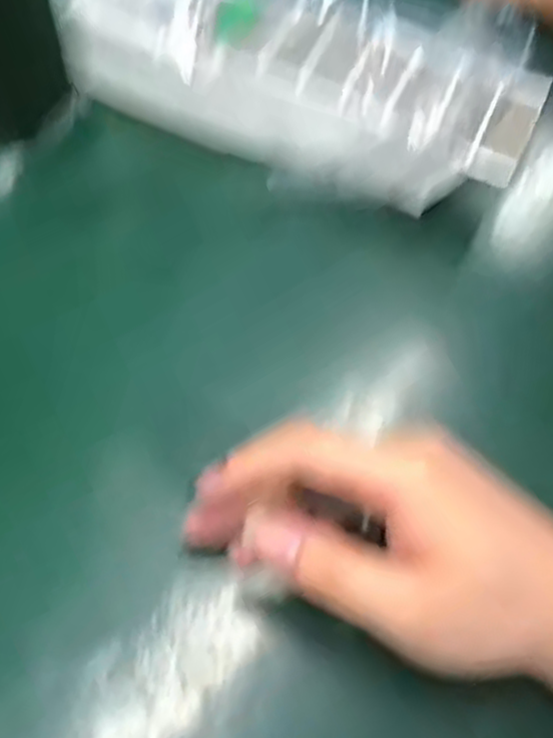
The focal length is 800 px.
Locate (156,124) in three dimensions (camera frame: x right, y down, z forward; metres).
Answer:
(-0.063, -0.127, 0.418)

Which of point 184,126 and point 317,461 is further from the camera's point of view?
point 184,126

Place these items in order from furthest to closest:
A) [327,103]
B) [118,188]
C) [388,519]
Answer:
[118,188], [327,103], [388,519]

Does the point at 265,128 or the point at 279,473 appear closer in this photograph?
the point at 279,473

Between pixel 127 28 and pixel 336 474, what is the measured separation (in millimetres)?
258

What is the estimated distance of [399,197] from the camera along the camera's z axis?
40.5 centimetres

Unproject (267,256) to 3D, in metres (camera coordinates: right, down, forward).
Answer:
(-0.005, -0.062, 0.445)

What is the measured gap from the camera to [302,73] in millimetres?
380

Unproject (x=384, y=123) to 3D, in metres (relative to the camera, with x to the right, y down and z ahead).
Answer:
(0.050, -0.115, 0.381)

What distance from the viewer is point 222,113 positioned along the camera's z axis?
0.399 meters

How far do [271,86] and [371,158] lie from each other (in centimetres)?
5.9

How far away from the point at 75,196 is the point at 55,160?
0.020m

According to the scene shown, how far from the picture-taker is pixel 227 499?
0.274m

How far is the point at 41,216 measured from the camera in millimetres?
417

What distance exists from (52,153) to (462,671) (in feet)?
1.027

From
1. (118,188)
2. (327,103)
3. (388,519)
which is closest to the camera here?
(388,519)

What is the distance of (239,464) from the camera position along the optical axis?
273 mm

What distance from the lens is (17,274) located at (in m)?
0.418

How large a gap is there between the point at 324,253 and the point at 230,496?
207 millimetres

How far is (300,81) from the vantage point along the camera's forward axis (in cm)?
38.1

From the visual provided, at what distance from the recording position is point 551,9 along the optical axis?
0.487 metres

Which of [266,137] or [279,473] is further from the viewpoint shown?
[266,137]
